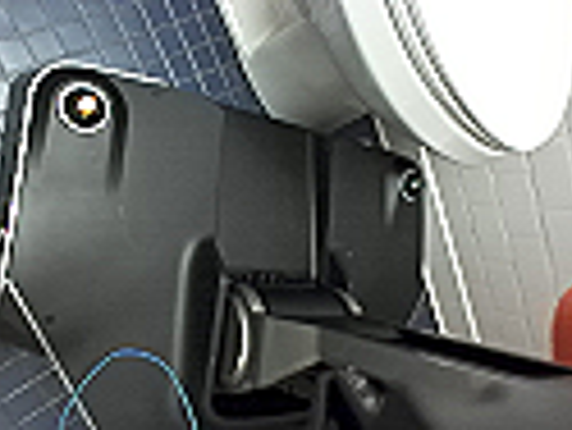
**Are the camera and the bowl at [286, 57] separated by more than 50 cm? Answer in JSON.**
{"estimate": true}

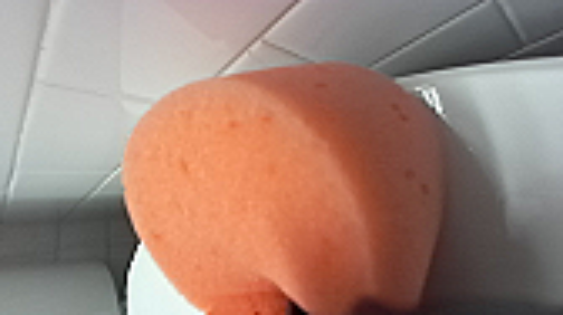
**Are the camera and pixel [88, 283] separated by more than 60 cm? Answer in JSON.**
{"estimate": false}

